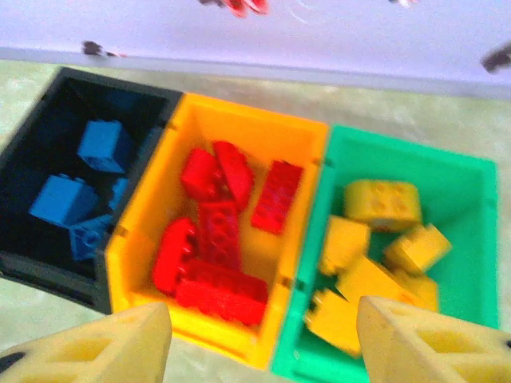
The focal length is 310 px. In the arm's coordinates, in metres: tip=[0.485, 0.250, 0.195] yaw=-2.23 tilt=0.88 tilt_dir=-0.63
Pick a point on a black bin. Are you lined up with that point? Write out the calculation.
Black bin: at (41, 249)
Spot straight below the gripper: (271, 327)
Gap right in the image ≈ -0.210 m
Gap up in the image ≈ 0.072 m
Image right, in the arm's axes = (cos(yaw), sin(yaw)) = (cos(-2.23), sin(-2.23)) = (-0.612, -0.790)
Image up, in the arm's axes = (-sin(yaw), cos(yaw)) = (0.790, -0.612)
Move = gap right × image right + gap up × image up = -0.210 × (-0.612, -0.790) + 0.072 × (0.790, -0.612) = (0.185, 0.122) m
Target = tip + move = (0.485, 0.250) + (0.185, 0.122) = (0.670, 0.372) m
Distance to move = √(0.185² + 0.122²) = 0.222 m
Lined up (within 0.02 m)? 0.222 ≥ 0.02, so no
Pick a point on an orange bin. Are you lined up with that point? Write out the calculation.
Orange bin: at (240, 132)
Spot straight below the gripper: (271, 327)
Gap right in the image ≈ -0.020 m
Gap up in the image ≈ 0.154 m
Image right, in the arm's axes = (cos(yaw), sin(yaw)) = (cos(-2.23), sin(-2.23)) = (-0.612, -0.790)
Image up, in the arm's axes = (-sin(yaw), cos(yaw)) = (0.790, -0.612)
Move = gap right × image right + gap up × image up = -0.020 × (-0.612, -0.790) + 0.154 × (0.790, -0.612) = (0.134, -0.078) m
Target = tip + move = (0.485, 0.250) + (0.134, -0.078) = (0.619, 0.172) m
Distance to move = √(0.134² + (-0.078)²) = 0.155 m
Lined up (within 0.02 m)? 0.155 ≥ 0.02, so no
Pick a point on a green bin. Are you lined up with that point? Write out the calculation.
Green bin: at (471, 264)
Spot straight below the gripper: (271, 327)
Gap right in the image ≈ 0.133 m
Gap up in the image ≈ 0.035 m
Image right, in the arm's axes = (cos(yaw), sin(yaw)) = (cos(-2.23), sin(-2.23)) = (-0.612, -0.790)
Image up, in the arm's axes = (-sin(yaw), cos(yaw)) = (0.790, -0.612)
Move = gap right × image right + gap up × image up = 0.133 × (-0.612, -0.790) + 0.035 × (0.790, -0.612) = (-0.054, -0.126) m
Target = tip + move = (0.485, 0.250) + (-0.054, -0.126) = (0.431, 0.124) m
Distance to move = √((-0.054)² + (-0.126)²) = 0.137 m
Lined up (within 0.02 m)? 0.137 ≥ 0.02, so no
